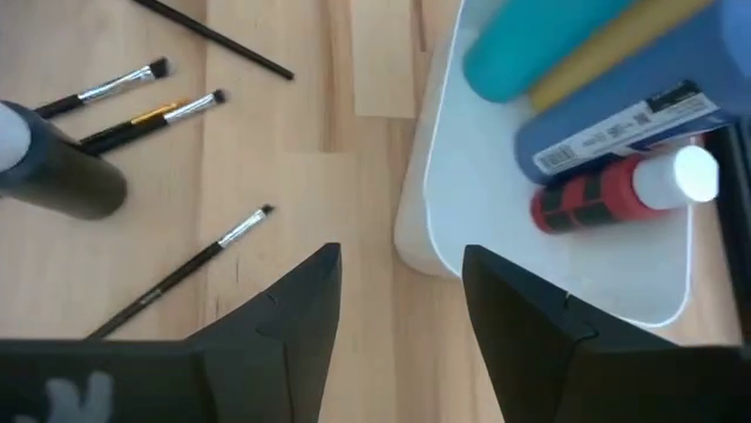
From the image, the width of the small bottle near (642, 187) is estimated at three centimetres.
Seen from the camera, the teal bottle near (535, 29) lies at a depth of twenty-one centimetres.
